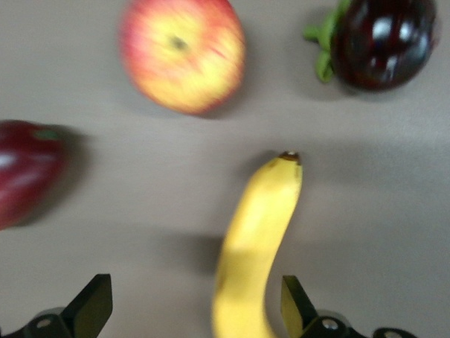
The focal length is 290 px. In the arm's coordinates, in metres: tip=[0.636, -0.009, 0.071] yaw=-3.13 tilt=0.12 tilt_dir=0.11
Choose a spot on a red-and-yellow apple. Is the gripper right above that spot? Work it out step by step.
Red-and-yellow apple: pixel (183, 46)
Spot straight below the gripper: (212, 248)
Error right in the image ≈ -0.004 m
Error up in the image ≈ 0.136 m
Image right, in the arm's axes = (cos(yaw), sin(yaw)) = (cos(-3.13), sin(-3.13)) = (-1.000, -0.012)
Image up, in the arm's axes = (-sin(yaw), cos(yaw)) = (0.012, -1.000)
Move = error right × image right + error up × image up = -0.004 × (-1.000, -0.012) + 0.136 × (0.012, -1.000) = (0.006, -0.136) m
New position = tip + move = (0.636, -0.009) + (0.006, -0.136) = (0.642, -0.145) m
Length of the move = √(0.006² + (-0.136)²) = 0.136 m
Lined up (within 0.02 m)? 0.136 ≥ 0.02, so no
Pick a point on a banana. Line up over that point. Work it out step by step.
Banana: pixel (244, 334)
Spot straight below the gripper: (212, 248)
Error right in the image ≈ 0.025 m
Error up in the image ≈ -0.050 m
Image right, in the arm's axes = (cos(yaw), sin(yaw)) = (cos(-3.13), sin(-3.13)) = (-1.000, -0.012)
Image up, in the arm's axes = (-sin(yaw), cos(yaw)) = (0.012, -1.000)
Move = error right × image right + error up × image up = 0.025 × (-1.000, -0.012) + (-0.050) × (0.012, -1.000) = (-0.026, 0.050) m
New position = tip + move = (0.636, -0.009) + (-0.026, 0.050) = (0.610, 0.041) m
Length of the move = √((-0.026)² + 0.050²) = 0.056 m
Lined up before moving (within 0.02 m)? 0.056 ≥ 0.02, so no
